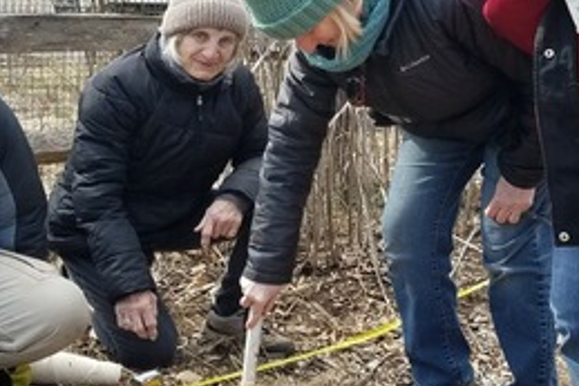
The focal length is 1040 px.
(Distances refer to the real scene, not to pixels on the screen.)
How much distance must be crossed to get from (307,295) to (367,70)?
161 centimetres

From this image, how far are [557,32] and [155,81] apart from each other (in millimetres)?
1473

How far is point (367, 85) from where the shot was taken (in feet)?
7.66

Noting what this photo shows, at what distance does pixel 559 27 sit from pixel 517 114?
43cm

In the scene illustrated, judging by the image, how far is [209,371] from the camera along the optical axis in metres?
3.09

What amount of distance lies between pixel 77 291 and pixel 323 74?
0.83 meters

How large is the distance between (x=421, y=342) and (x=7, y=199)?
1.12 metres

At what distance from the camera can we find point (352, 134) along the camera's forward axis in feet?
13.3

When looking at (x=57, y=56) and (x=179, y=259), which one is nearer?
(x=179, y=259)

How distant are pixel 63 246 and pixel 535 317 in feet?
4.87

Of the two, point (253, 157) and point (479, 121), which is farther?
point (253, 157)

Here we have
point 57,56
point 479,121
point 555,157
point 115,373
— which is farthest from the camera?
point 57,56

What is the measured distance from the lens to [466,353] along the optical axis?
2706 millimetres

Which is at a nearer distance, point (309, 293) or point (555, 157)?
point (555, 157)

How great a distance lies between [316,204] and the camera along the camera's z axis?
3.99 metres

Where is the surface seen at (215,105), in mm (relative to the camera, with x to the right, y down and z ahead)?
(-224, -266, 3151)

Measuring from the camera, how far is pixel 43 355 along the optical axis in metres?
2.61

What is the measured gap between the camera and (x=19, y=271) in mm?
2604

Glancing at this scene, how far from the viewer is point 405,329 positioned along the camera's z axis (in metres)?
2.69

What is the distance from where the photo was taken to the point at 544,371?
245cm

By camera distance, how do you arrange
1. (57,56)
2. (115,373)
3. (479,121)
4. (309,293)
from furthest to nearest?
(57,56) > (309,293) > (115,373) > (479,121)

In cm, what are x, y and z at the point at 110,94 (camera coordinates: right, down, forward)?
(-52, -29, 302)

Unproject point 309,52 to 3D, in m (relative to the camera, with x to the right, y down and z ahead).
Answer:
(0.04, -0.31, 2.28)
